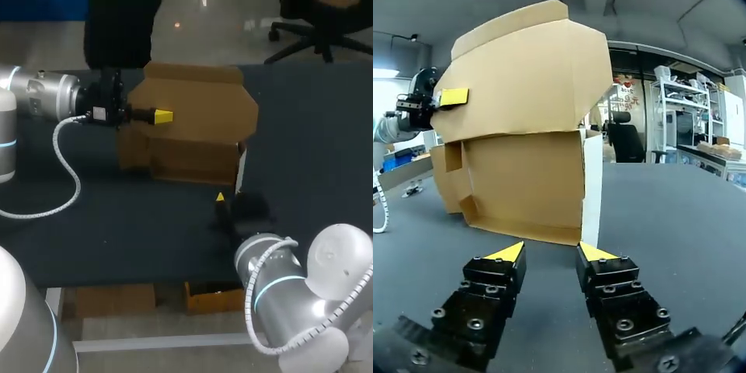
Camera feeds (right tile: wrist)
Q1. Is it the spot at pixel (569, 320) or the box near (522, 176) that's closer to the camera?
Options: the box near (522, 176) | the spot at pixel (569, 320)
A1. the spot at pixel (569, 320)

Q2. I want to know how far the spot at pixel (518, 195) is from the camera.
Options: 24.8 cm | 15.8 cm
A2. 24.8 cm

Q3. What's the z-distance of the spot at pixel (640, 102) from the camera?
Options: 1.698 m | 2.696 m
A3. 2.696 m

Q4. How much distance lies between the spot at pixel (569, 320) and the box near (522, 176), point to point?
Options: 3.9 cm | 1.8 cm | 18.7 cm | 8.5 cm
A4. 18.7 cm

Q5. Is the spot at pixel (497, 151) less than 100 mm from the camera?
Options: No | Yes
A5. No

